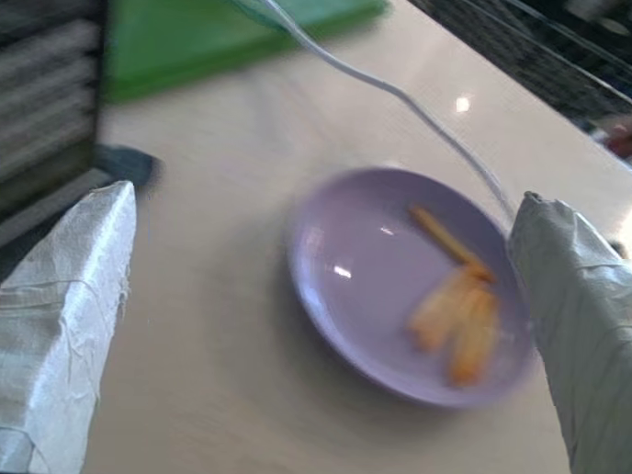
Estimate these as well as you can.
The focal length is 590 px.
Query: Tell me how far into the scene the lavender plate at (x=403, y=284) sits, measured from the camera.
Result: roughly 46.3 cm
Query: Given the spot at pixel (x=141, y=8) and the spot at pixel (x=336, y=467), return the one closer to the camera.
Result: the spot at pixel (x=336, y=467)
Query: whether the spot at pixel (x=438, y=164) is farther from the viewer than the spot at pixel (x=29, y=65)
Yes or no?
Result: yes
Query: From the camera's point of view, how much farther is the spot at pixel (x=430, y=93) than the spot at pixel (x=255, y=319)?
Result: roughly 23.0 cm
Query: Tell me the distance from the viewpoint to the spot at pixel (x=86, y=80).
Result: roughly 26.1 cm
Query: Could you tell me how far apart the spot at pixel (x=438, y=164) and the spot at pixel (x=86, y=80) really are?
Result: roughly 36.5 cm
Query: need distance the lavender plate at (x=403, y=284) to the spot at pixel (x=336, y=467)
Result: roughly 15.6 cm
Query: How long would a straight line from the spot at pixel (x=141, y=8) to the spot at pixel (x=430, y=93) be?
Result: roughly 29.5 cm
